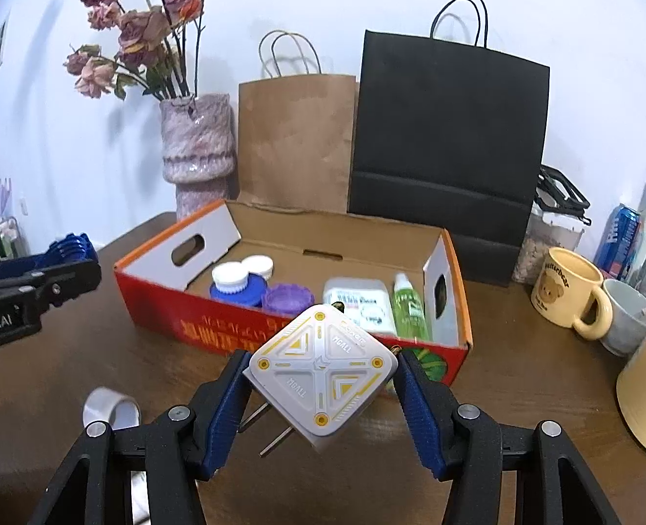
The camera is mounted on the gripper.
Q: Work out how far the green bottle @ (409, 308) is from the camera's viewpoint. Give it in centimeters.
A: I'd say 27.8 centimeters.
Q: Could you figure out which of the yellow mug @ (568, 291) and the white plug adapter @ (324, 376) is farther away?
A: The yellow mug is more distant.
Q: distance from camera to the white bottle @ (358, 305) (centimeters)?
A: It's roughly 25.9 centimeters from the lens.
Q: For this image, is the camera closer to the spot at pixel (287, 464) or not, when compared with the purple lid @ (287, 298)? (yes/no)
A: yes
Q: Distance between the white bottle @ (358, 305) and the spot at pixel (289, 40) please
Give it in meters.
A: approx 0.446 meters
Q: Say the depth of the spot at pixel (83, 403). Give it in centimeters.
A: The depth is 17.9 centimeters.
